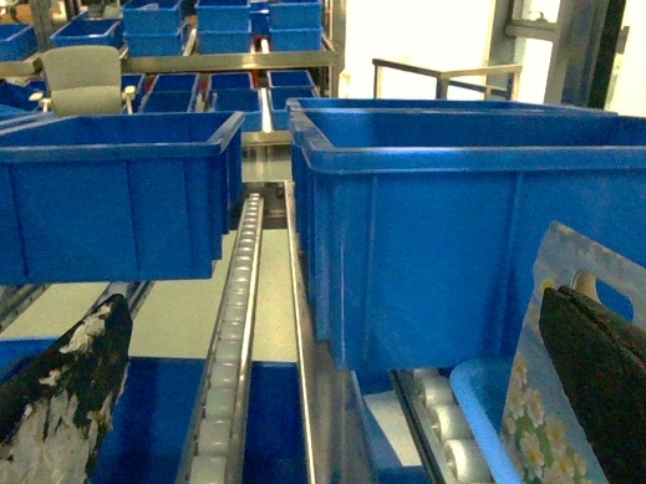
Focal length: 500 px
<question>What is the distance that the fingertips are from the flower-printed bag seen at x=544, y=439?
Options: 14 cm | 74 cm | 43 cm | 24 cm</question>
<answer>24 cm</answer>
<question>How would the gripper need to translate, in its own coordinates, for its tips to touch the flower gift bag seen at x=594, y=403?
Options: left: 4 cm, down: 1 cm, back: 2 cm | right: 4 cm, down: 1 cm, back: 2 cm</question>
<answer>right: 4 cm, down: 1 cm, back: 2 cm</answer>
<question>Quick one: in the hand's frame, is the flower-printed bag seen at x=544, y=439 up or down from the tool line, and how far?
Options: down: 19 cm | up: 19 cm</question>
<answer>down: 19 cm</answer>
